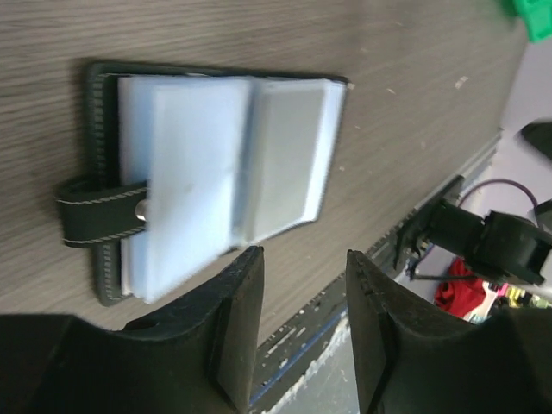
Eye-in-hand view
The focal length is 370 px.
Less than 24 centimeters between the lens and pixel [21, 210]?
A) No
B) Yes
B)
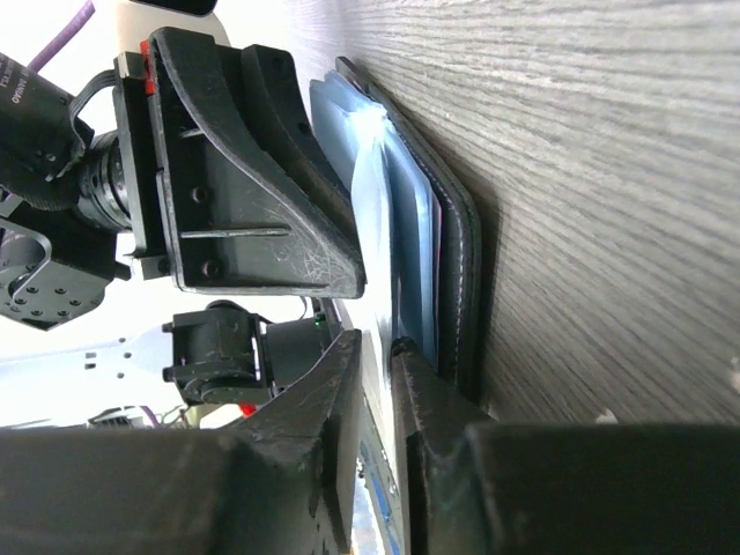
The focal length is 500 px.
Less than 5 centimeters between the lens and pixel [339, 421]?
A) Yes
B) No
B)
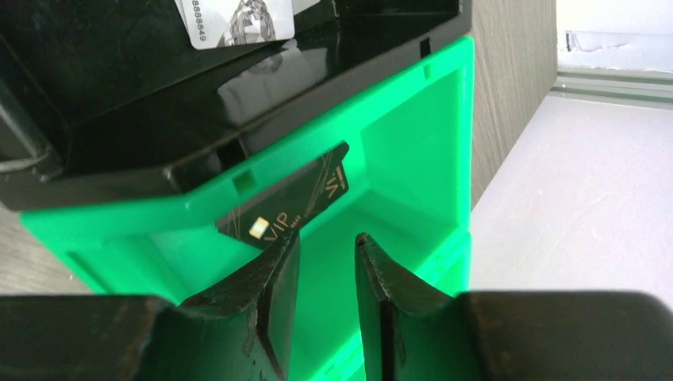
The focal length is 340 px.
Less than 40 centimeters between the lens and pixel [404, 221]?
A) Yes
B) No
A)
